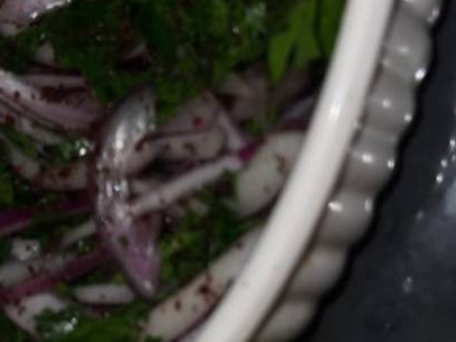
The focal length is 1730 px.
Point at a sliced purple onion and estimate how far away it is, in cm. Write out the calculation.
Location: (118, 192)
Endpoints: (122, 102), (138, 293)
Span in pixels = sqrt((138 - 122)^2 + (293 - 102)^2) = 192 px
True span ≈ 5.0 cm
Depth = focal length * true span / span in pixels = 1730 * 5.0 / 192 = 45.1 cm
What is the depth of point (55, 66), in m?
0.487
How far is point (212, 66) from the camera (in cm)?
44.4
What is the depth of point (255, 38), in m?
0.437
